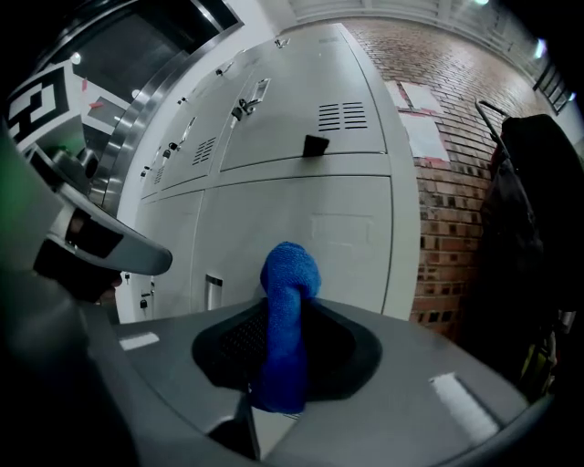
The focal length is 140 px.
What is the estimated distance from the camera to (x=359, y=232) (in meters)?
0.131

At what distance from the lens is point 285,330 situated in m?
0.075

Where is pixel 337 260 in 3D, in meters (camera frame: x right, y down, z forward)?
(0.046, 0.030, 0.135)

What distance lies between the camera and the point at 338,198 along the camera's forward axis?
0.143 m

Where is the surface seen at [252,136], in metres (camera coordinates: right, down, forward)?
(-0.069, -0.165, 0.207)

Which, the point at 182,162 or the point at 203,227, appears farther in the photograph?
the point at 182,162

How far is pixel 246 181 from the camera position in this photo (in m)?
0.193

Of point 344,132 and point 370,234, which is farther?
point 344,132

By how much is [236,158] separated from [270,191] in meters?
0.104

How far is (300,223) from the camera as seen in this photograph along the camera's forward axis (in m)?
0.155

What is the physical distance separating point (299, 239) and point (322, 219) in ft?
0.109

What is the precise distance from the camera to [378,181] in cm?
13.0

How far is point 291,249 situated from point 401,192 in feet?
0.421

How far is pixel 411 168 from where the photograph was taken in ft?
0.384

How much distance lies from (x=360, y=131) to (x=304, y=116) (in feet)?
0.302

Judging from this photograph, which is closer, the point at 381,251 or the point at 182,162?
the point at 381,251

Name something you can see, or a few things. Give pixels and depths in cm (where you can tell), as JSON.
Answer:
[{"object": "red brick wall", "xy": [447, 227]}, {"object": "blue terry cloth", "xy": [290, 273], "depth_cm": 8.8}]

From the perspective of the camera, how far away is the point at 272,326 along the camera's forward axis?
0.077 m
